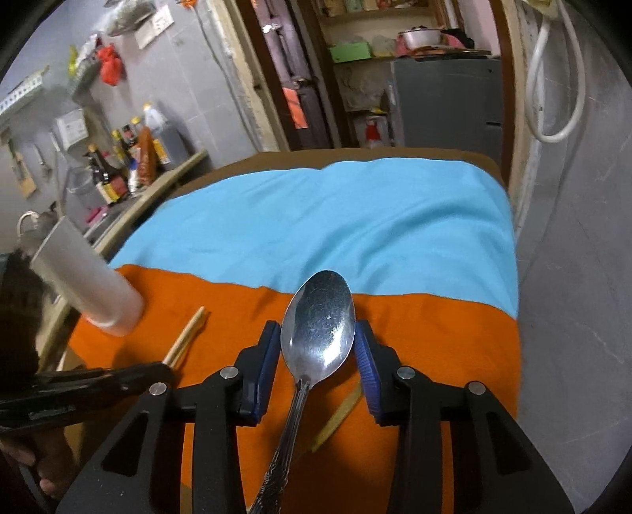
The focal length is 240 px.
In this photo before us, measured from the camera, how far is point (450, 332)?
12.2cm

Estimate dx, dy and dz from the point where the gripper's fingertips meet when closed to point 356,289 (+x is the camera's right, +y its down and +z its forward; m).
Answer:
(0.027, -0.020, 0.031)

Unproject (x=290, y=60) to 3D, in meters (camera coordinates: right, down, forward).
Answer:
(-0.116, -1.033, 0.909)

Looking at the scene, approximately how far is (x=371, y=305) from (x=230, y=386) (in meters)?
0.102

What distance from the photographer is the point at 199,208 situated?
0.275 meters

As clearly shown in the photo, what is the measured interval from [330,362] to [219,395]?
0.180 ft

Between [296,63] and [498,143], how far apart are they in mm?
1009

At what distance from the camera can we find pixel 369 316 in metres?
0.144

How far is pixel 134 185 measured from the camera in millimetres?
638

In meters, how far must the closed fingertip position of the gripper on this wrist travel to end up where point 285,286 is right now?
0.057

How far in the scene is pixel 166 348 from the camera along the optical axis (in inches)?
6.47

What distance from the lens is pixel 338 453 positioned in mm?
94

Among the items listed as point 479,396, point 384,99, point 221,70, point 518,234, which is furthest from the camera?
point 384,99

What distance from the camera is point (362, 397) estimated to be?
0.375 ft

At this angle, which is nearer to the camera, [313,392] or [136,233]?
[313,392]

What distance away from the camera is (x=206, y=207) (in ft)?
0.892

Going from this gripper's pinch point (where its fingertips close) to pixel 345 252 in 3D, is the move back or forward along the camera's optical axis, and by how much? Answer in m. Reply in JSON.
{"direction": "forward", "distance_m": 0.050}

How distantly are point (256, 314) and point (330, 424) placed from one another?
9.1cm

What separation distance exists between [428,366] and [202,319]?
163 mm

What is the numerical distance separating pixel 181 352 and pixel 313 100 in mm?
1275

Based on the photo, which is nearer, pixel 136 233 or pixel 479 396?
pixel 479 396

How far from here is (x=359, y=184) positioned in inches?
8.23

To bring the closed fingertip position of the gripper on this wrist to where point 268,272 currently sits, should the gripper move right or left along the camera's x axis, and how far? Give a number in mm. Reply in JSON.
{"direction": "left", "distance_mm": 37}

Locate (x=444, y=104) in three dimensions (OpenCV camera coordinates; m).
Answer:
(0.472, -0.578, 0.643)

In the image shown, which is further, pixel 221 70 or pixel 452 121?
pixel 452 121

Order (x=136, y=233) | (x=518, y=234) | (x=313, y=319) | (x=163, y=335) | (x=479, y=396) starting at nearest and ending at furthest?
(x=479, y=396) → (x=313, y=319) → (x=163, y=335) → (x=136, y=233) → (x=518, y=234)

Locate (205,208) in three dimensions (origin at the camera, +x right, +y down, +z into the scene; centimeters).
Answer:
(-13.3, -6.8, 27.1)
